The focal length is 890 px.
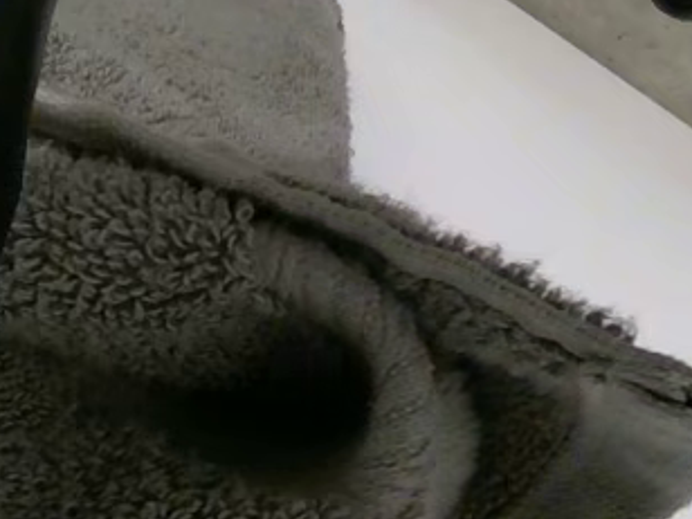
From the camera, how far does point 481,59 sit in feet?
1.837

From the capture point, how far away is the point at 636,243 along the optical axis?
1.527ft

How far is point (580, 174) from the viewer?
502 mm

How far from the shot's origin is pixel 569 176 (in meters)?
0.494

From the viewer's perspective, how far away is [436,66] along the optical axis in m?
0.529
